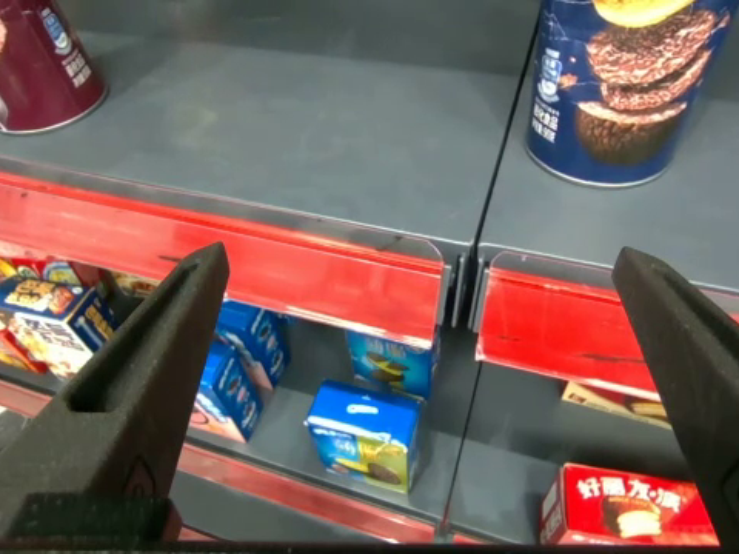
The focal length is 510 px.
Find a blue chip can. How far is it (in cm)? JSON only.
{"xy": [625, 51], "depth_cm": 19.0}
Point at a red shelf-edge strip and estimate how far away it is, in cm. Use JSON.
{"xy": [324, 279], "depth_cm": 22.8}
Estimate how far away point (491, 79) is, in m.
0.30
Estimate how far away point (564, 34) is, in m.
0.20
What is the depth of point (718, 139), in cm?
25.0
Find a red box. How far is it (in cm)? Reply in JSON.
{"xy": [608, 507], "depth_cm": 42.6}
